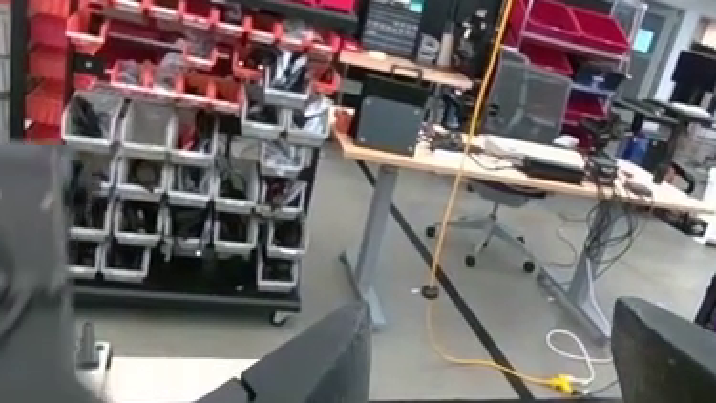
Q: Compute the depth of pixel [415, 165] in camera coordinates.
A: 2.34 meters
Q: Compute the depth of pixel [447, 14] in camera coordinates.
A: 5.08 meters
Q: Compute the depth of pixel [304, 350] in camera coordinates.
A: 0.08 meters
Q: Compute the depth of pixel [220, 104] in camera coordinates.
A: 2.18 meters
Q: Compute the depth of pixel [157, 113] in camera coordinates.
A: 2.20 meters
